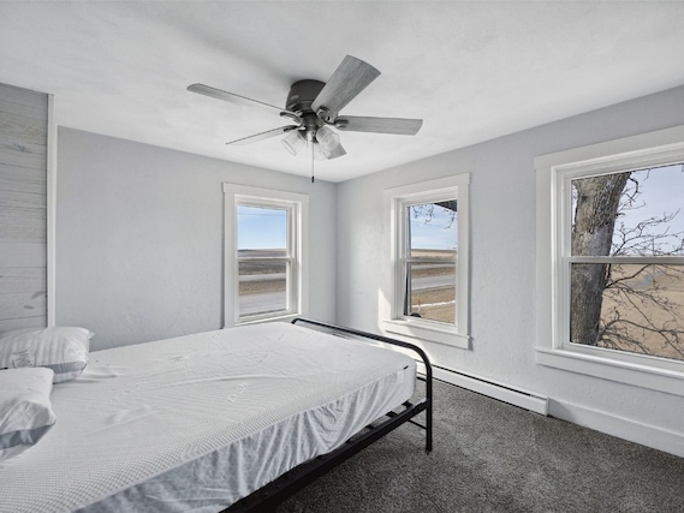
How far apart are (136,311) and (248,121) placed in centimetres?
195

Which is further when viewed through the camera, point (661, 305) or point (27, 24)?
point (661, 305)

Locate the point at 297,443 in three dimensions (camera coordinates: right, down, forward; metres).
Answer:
(-0.20, 0.84, 1.41)

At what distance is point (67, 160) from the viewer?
102 inches

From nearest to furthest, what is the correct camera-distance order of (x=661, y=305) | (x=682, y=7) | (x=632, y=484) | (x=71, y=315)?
(x=682, y=7) → (x=632, y=484) → (x=661, y=305) → (x=71, y=315)

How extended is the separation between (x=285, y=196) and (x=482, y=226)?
2.26 metres

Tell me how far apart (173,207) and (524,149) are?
3218mm

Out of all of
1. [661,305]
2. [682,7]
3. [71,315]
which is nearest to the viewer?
[682,7]

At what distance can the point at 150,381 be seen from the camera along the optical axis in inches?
67.0

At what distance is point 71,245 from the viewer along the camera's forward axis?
2596 millimetres

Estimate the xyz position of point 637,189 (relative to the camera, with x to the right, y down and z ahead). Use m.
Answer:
(2.12, -0.48, 2.18)

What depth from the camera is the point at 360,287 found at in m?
4.10

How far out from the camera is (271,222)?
12.9 feet

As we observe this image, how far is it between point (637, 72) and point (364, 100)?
5.19 feet

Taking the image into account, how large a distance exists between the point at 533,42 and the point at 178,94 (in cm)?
205

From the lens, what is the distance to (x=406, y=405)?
2144mm

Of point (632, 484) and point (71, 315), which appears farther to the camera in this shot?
point (71, 315)

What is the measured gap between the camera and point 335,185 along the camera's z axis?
4.40 metres

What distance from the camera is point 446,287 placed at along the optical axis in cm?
335

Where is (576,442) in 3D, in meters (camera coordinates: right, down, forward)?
(1.60, 1.27, 2.09)

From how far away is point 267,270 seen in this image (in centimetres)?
387

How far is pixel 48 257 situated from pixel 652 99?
4026 millimetres

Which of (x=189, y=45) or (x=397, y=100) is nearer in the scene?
(x=189, y=45)
